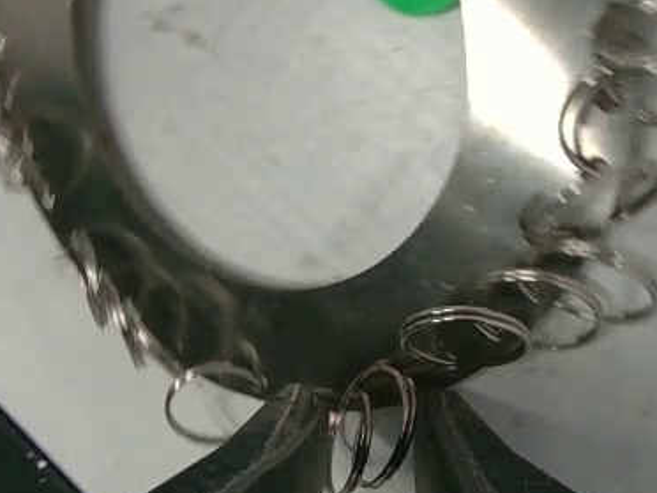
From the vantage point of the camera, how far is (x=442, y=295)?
0.141m

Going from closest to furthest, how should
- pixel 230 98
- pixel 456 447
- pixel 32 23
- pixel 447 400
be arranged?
pixel 456 447 → pixel 447 400 → pixel 230 98 → pixel 32 23

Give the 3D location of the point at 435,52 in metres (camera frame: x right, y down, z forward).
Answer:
(0.018, -0.033, 0.131)

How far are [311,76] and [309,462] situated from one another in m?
0.070

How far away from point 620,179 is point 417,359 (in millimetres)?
51

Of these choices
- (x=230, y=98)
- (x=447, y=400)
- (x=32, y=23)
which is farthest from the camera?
(x=32, y=23)

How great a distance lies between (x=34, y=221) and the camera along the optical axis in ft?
0.639

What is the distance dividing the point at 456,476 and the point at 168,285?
0.100m

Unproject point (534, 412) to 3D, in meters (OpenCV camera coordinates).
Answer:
(0.038, 0.031, 0.137)

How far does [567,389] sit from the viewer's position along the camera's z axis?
5.24 inches

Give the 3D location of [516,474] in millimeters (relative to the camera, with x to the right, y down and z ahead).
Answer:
(23, 28, 92)

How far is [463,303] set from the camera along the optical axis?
0.139 meters

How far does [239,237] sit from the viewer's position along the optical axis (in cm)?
16.3

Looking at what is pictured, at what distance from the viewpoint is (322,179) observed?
149 mm

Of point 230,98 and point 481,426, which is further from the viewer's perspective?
point 230,98

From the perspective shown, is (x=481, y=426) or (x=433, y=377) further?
(x=433, y=377)

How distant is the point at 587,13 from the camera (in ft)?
0.384

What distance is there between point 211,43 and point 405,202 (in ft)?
0.165

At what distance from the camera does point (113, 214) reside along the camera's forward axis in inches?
7.03

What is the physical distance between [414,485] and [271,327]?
0.146ft

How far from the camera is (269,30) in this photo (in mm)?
147

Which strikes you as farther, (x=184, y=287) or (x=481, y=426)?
(x=184, y=287)

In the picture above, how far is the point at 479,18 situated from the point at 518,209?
0.032 metres
